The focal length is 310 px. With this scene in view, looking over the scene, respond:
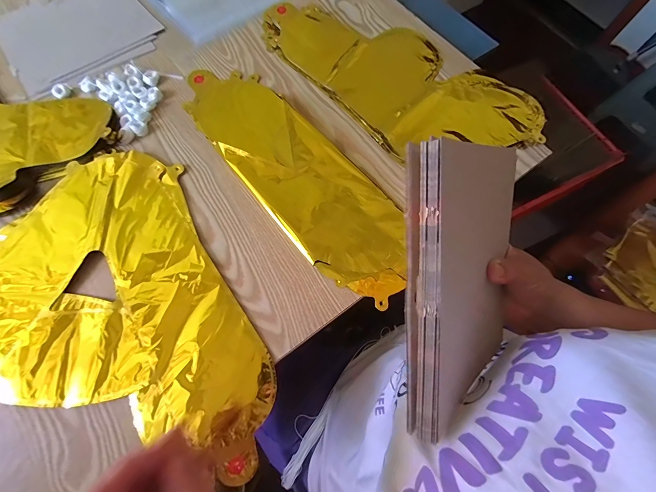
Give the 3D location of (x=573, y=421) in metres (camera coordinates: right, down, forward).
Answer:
(0.148, 0.105, 0.184)

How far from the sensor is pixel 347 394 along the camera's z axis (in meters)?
0.422

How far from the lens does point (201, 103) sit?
45.9cm

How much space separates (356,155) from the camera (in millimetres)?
434

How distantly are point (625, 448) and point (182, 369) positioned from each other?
34.1 centimetres

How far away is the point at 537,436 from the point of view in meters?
0.185

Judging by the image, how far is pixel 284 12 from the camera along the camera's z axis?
0.512m

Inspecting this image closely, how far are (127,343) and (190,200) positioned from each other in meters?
0.182

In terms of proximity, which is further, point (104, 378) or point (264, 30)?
point (264, 30)

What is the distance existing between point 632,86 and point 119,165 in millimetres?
1984

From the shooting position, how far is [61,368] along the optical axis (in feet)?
1.032

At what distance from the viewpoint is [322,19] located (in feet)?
1.681

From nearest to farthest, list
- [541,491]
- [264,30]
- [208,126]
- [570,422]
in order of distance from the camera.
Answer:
[541,491], [570,422], [208,126], [264,30]

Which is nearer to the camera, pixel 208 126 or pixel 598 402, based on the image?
pixel 598 402

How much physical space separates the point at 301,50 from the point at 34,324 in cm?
51.2

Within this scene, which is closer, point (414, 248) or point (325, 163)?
point (414, 248)

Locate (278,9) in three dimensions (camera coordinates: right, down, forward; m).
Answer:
(-0.083, -0.395, 0.514)

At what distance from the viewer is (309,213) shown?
390mm

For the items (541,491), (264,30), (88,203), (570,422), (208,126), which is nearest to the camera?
(541,491)

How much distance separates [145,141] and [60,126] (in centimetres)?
12.2

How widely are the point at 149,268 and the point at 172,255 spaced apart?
1.11 inches

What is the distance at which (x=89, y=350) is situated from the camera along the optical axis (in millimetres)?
321

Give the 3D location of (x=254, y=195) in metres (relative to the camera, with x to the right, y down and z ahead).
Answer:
(-0.096, -0.065, 0.399)
